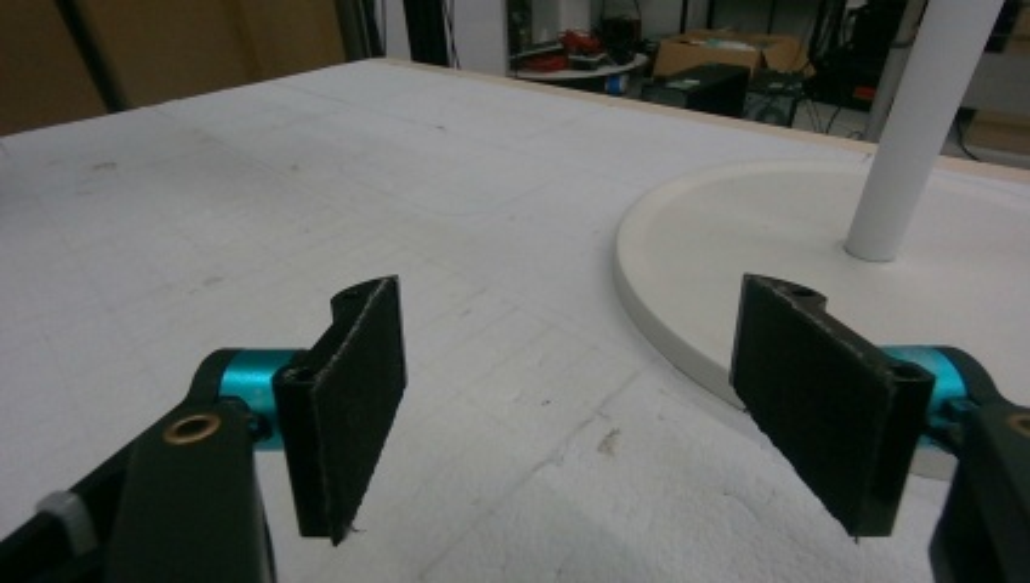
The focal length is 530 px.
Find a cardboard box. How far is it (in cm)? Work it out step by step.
Pixel: (756, 52)
Opposite edges: (659, 53), (804, 51)
Apparent span = sqrt((804 - 659)**2 + (53 - 51)**2) = 145 px
Real span ~ 64.8 cm
Distance from the camera = focal length * real span / apparent span = 530 * 64.8 / 145 = 236.9 cm
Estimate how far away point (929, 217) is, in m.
0.239
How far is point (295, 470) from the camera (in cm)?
6.9
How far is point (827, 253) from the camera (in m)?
0.218
